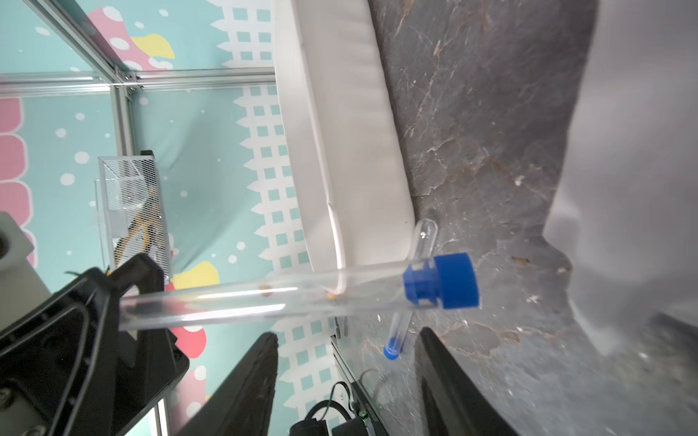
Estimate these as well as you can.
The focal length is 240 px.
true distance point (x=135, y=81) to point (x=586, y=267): 883 millimetres.
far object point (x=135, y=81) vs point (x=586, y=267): Point (x=135, y=81).
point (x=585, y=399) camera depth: 94 millimetres.
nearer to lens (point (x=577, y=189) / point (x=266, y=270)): Point (x=577, y=189).
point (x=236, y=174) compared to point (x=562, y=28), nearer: Point (x=562, y=28).
